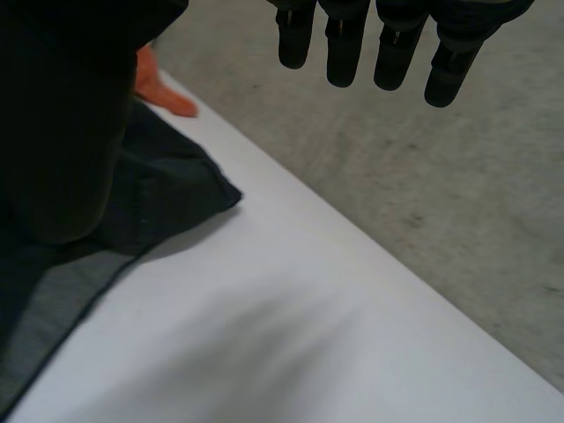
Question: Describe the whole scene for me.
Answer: A white surface runs diagonally across the view, with dark fabric lying on its left side and a bit of something orange behind it. Beyond the edge is a mottled grey-beige floor. Black robot fingers hang in from the top, and a large dark blurry shape covers the upper left.

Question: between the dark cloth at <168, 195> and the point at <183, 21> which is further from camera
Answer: The point at <183, 21>, I'd say.

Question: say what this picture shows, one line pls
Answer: A slightly blurry wrist-camera view of a robot hand over a white surface with dark fabric on it and a concrete-looking floor beyond.

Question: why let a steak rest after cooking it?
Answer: Resting lets the juices settle back into the meat so fewer run out when you cut it.

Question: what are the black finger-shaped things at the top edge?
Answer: They look like the fingers of the robot's own gripper or hand.

